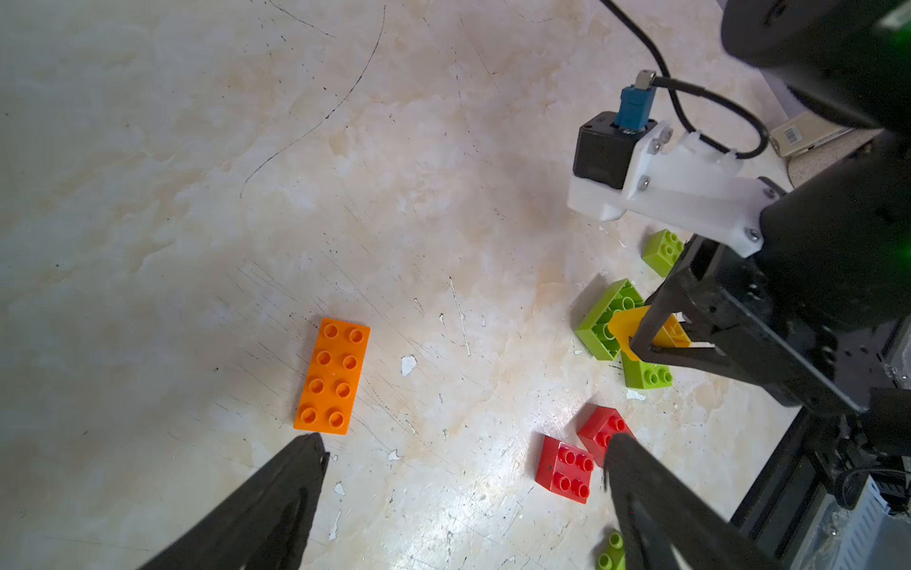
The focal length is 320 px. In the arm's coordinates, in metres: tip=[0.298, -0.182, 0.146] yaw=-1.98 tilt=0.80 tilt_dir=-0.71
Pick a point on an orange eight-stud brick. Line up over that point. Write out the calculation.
Orange eight-stud brick: at (332, 375)
Where the gripper would land: (401, 408)
Offset right in the picture: about -0.046 m
Offset up in the picture: about 0.020 m
Picture right, in the arm's axes = (cos(yaw), sin(yaw)) = (cos(-1.98), sin(-1.98)) = (-0.398, -0.917)
Picture up, in the arm's axes = (-sin(yaw), cos(yaw)) = (0.917, -0.398)
Move = offset right * picture right + offset up * picture up = -0.046 * (-0.398, -0.917) + 0.020 * (0.917, -0.398) = (0.037, 0.034) m
New position = tip + move = (0.298, -0.182) + (0.037, 0.034) = (0.335, -0.148) m
Length of the move = sqrt(0.037^2 + 0.034^2) = 0.050 m
Lined up before moving (within 0.02 m)? 0.050 >= 0.02, so no
